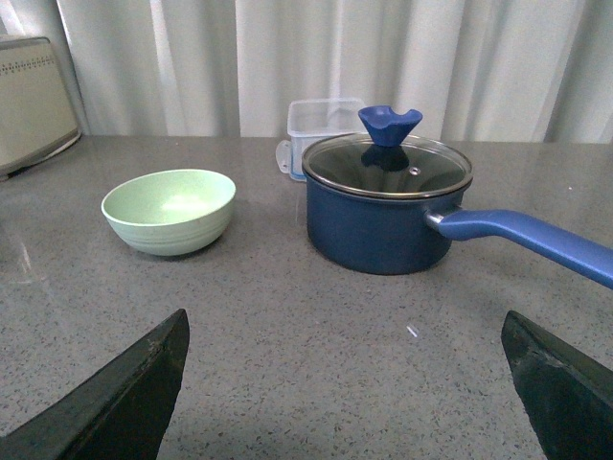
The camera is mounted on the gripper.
**Check which of the long handle @ (527, 243) and the green bowl @ (170, 209) is farther from the camera.
[A] the green bowl
[B] the long handle**
A

**Tell me the distance between the green bowl @ (170, 209) and the long handle @ (527, 243).
[A] 0.712 m
[B] 0.366 m
[C] 1.383 m
[D] 2.686 m**
B

**How wide is the green bowl @ (170, 209) from the gripper's point of view?
[A] 0.116 m
[B] 0.243 m
[C] 0.168 m**
A

